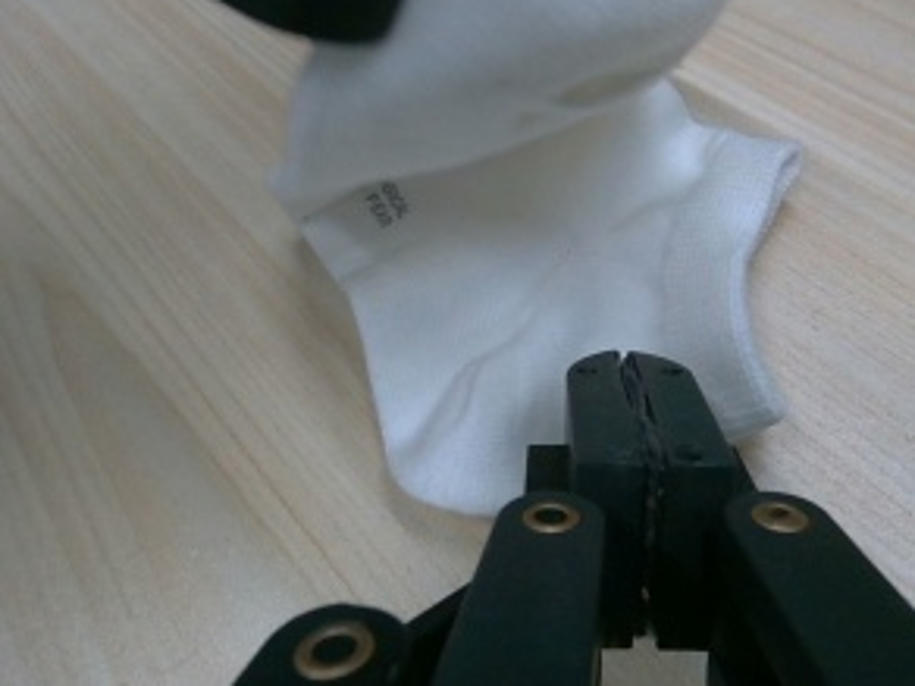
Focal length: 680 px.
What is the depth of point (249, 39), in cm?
17.9
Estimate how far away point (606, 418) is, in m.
0.08
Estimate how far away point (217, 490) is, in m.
0.12
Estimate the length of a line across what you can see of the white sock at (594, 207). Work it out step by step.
Physical size ~ 9.4 cm
Endpoints: (343, 285), (795, 146)
Apparent size = sqrt((795 - 343)**2 + (285 - 146)**2) = 473 px
